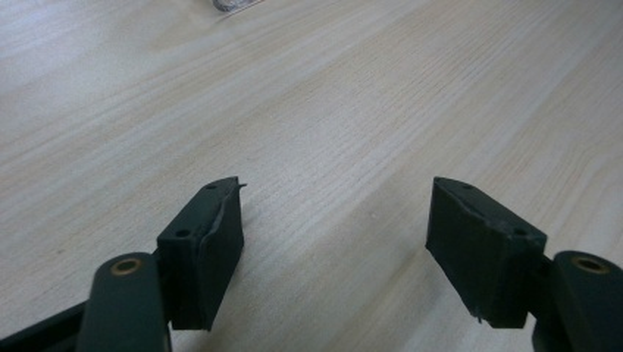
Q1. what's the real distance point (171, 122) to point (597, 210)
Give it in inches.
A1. 7.1 in

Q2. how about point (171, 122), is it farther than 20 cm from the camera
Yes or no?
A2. no

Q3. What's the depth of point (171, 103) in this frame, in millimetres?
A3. 131 mm

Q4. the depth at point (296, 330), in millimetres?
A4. 100 mm

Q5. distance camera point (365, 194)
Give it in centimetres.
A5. 12.4 cm

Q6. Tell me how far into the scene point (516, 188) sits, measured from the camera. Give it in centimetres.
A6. 13.4 cm

